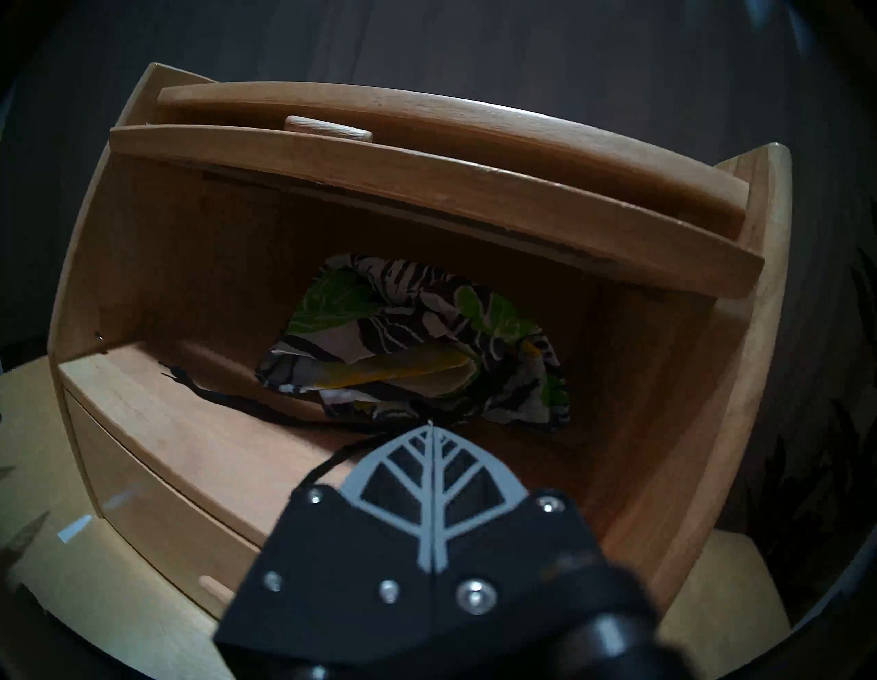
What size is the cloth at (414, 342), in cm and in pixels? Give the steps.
Physical span ≈ 22.1 cm
Edges: (286, 328), (556, 358)
Span in pixels = √((556 − 286)² + (358 − 328)²) = 272 px
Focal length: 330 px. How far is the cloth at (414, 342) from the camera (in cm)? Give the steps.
Distance = focal length × physical span / span in pixels = 330 × 22.1 / 272 = 26.8 cm
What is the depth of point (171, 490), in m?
0.160
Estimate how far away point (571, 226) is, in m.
0.118
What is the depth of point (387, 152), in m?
0.127
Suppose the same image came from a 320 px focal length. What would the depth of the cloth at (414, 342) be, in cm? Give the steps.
Distance = focal length × physical span / span in pixels = 320 × 22.1 / 272 = 26.0 cm
